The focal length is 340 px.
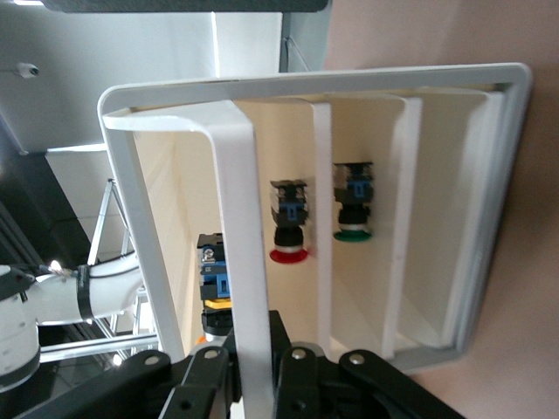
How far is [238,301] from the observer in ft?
0.385

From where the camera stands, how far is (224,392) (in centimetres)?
11.5

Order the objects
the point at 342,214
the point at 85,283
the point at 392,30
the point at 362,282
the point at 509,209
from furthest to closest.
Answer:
the point at 85,283 → the point at 392,30 → the point at 362,282 → the point at 342,214 → the point at 509,209

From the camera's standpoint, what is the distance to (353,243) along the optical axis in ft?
1.194

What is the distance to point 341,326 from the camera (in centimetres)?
36.4

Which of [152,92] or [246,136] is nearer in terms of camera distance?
[246,136]

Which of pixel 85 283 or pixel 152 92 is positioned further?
pixel 85 283

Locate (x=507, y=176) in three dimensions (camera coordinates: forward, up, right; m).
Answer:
(0.269, 0.029, 0.180)

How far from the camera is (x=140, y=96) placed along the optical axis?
0.624 ft

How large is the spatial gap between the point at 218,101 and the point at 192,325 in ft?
0.738

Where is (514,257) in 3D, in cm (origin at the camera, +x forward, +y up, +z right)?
(27.7, -3.6, 19.2)

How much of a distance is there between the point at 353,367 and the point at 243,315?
0.041 metres

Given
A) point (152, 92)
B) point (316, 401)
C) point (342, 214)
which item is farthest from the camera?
point (342, 214)

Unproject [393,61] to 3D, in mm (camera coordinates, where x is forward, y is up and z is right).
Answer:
(427, 193, 141)

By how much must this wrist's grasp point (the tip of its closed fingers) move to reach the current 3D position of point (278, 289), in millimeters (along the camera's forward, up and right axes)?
(222, -25, 6)

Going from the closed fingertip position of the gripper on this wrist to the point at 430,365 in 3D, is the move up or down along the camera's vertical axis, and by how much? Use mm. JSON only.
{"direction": "down", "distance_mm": 91}

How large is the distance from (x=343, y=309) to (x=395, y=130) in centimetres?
20.8

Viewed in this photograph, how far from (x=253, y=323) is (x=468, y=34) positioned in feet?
1.061

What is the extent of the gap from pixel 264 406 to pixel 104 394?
0.060 meters

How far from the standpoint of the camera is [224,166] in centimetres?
10.5

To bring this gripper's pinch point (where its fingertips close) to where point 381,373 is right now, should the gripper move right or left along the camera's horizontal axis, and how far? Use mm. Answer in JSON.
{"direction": "right", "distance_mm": 42}

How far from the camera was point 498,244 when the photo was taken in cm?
29.4

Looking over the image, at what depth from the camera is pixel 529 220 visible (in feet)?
0.854

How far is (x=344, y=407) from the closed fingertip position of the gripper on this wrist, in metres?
0.063

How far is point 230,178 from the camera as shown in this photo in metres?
0.106

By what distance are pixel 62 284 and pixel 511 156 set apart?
2.037ft

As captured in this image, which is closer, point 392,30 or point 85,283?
point 392,30
